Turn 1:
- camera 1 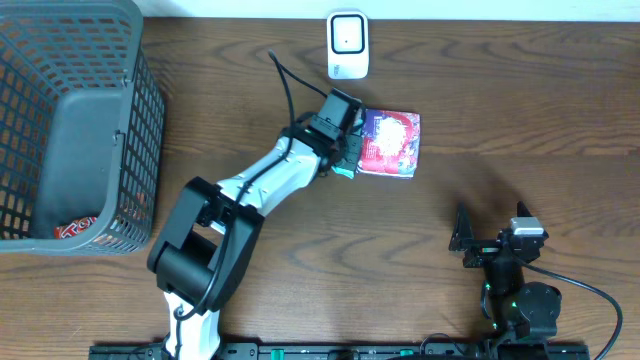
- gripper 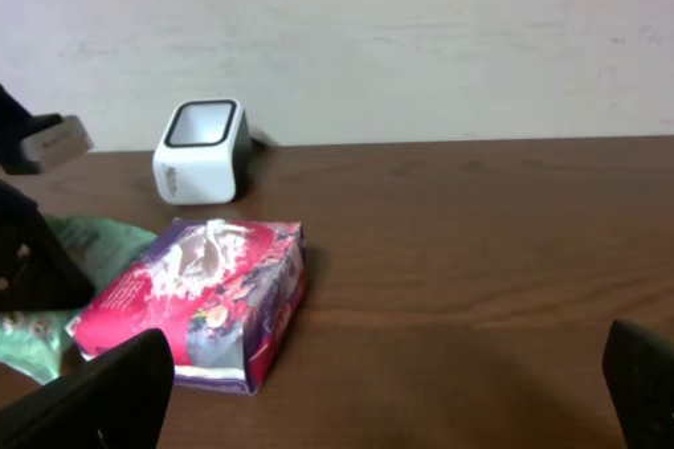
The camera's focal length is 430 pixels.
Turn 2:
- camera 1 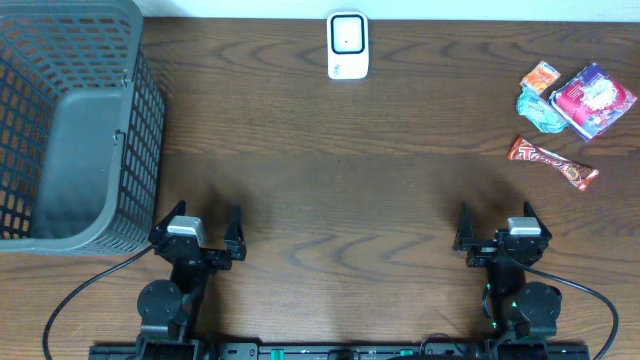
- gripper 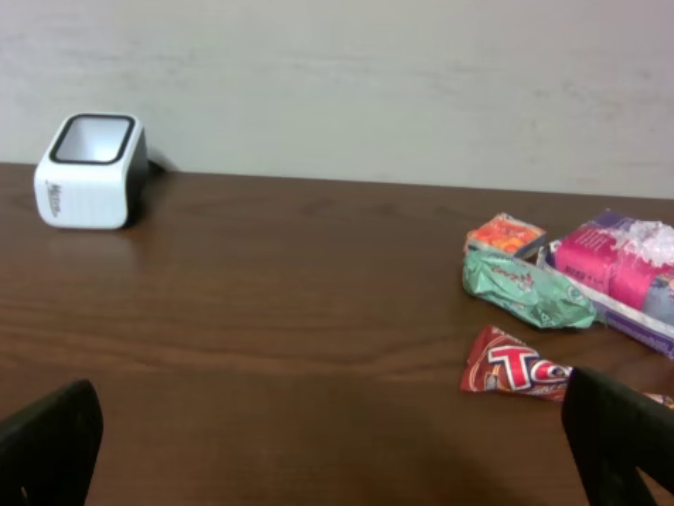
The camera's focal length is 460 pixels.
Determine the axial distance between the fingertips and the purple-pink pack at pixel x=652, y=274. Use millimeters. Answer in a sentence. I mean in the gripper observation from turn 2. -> Only counting the approach direction, the purple-pink pack at pixel x=652, y=274 is forward of the fingertip plane by 252 mm.
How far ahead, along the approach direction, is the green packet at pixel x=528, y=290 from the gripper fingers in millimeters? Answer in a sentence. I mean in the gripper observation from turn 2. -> Along the tool axis, the green packet at pixel x=528, y=290 sits beyond the tool tip by 264 mm.
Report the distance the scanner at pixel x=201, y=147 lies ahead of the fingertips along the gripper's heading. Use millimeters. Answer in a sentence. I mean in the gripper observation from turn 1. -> The fingertips would come level with the scanner at pixel x=201, y=147 after a forward move of 369 mm.
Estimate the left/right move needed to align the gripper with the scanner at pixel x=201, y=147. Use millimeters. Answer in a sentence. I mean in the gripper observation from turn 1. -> With respect to the gripper tips, the lateral displacement of the scanner at pixel x=201, y=147 is 192 mm left.
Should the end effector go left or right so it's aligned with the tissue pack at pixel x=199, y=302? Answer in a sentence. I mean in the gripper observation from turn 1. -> To bring the tool in line with the tissue pack at pixel x=199, y=302, nudge it left.
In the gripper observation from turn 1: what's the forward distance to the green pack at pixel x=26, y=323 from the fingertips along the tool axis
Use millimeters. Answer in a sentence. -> Ignoring sideways offset, the green pack at pixel x=26, y=323 is ahead of the fingertips along the tool axis by 144 mm.
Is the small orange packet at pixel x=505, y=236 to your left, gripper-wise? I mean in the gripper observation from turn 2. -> No
